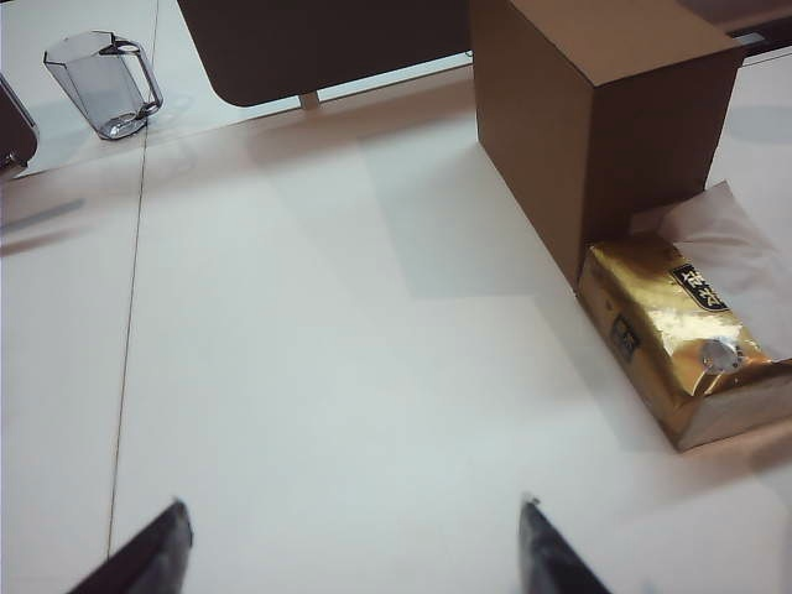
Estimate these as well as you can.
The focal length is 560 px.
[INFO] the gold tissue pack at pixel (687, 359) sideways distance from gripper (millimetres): right: 166
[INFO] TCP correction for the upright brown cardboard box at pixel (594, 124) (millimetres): right: 116 and up: 9
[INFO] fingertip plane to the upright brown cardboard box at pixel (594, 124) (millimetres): 272
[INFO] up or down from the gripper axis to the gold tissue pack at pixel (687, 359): down
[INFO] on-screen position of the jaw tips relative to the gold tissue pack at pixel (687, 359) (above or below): below
